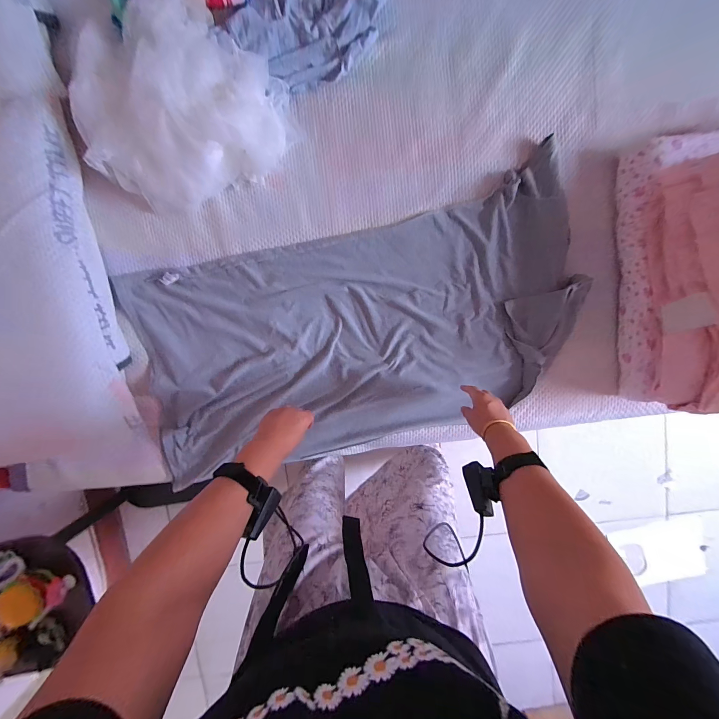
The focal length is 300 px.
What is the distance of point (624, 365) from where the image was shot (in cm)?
69.0

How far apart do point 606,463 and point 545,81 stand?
1.448 m

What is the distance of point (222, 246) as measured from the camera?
692 mm

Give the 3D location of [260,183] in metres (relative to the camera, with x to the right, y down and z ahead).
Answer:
(-0.219, -0.387, 0.668)

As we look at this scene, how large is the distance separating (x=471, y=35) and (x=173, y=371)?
993 millimetres

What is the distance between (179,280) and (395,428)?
1.985ft

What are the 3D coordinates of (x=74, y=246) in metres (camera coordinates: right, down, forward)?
(-0.577, -0.228, 0.613)

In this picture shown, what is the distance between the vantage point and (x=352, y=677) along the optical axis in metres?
0.213

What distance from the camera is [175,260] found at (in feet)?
2.275

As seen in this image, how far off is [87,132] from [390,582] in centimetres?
98.9

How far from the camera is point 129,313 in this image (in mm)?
696

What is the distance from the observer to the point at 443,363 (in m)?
0.706

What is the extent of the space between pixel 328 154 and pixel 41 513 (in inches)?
52.17

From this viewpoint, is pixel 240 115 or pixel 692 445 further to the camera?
pixel 692 445

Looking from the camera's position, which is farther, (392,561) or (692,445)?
(692,445)

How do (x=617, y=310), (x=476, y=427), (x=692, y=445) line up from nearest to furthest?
(x=476, y=427) < (x=617, y=310) < (x=692, y=445)

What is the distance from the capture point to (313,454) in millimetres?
731

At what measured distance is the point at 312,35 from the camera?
0.629 meters

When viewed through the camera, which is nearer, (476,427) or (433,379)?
(476,427)

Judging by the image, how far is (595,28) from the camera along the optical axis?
651mm

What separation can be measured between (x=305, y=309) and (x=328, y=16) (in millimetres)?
592

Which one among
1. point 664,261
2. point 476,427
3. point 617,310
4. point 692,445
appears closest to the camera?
point 476,427

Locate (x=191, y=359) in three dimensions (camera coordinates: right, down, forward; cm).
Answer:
(-39.3, -0.1, 70.8)
